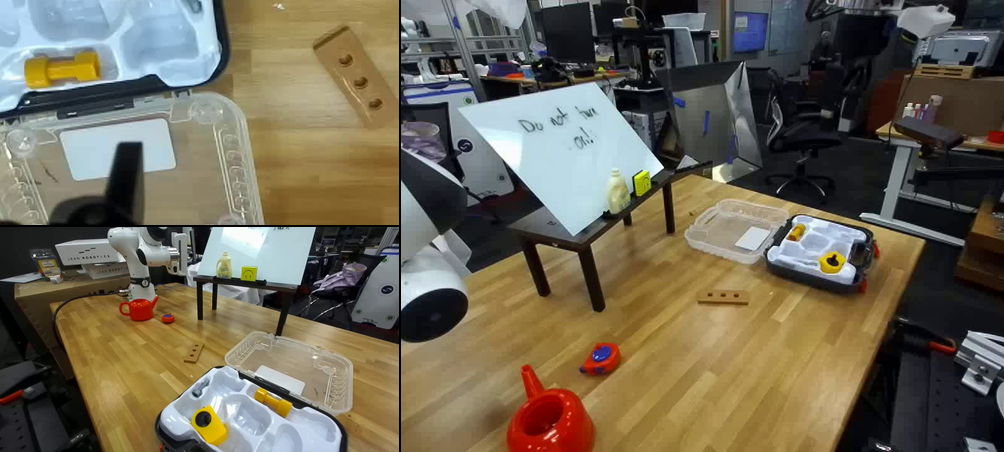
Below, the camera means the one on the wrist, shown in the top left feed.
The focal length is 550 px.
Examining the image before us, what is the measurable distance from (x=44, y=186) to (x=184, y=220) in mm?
165

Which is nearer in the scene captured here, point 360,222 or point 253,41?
point 253,41

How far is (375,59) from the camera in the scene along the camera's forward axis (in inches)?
21.90

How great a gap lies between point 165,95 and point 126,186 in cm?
44.7

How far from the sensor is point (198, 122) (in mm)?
592

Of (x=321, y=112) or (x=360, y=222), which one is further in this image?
(x=360, y=222)

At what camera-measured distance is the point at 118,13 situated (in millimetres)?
496

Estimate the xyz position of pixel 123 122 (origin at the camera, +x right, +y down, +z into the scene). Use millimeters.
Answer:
(-82, 10, 594)

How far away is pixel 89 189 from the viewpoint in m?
0.63

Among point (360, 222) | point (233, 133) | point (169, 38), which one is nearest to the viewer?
point (169, 38)

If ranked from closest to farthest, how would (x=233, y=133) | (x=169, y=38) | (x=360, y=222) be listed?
(x=169, y=38), (x=233, y=133), (x=360, y=222)

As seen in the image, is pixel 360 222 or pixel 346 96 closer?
pixel 346 96

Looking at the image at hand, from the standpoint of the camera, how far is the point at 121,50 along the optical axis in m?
0.50

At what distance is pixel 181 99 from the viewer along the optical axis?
566mm

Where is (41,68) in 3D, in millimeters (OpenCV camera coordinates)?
(-143, -40, 497)

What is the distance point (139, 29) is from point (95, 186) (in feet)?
0.69

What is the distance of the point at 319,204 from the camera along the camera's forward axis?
2.093ft

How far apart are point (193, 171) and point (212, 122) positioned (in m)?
0.07

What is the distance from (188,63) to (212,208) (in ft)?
0.69

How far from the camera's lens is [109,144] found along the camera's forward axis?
60.5 cm

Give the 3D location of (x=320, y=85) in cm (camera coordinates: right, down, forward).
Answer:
(12.4, -2.8, 57.1)

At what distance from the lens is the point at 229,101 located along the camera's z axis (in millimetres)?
543

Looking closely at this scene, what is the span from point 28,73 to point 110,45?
7.9cm
